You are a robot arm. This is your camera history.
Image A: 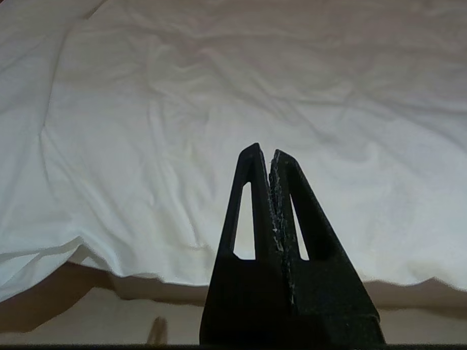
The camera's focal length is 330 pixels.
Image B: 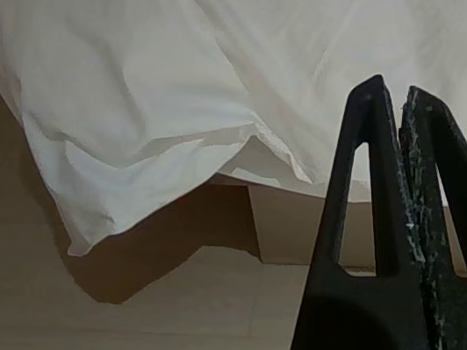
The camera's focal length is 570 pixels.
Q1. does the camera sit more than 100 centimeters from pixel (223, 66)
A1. nope

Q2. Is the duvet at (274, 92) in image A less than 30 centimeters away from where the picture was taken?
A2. nope

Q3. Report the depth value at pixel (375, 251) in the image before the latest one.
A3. 47.5 centimeters

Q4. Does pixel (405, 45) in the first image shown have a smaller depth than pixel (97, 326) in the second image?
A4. yep

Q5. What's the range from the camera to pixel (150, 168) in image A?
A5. 47.3 centimeters

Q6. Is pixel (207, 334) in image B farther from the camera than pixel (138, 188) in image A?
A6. yep

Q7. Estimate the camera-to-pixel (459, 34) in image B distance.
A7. 46.4 centimeters

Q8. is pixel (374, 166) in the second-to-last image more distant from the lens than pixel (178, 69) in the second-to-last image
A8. nope

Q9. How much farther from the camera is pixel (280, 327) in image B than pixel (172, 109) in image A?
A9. 35.7 centimeters

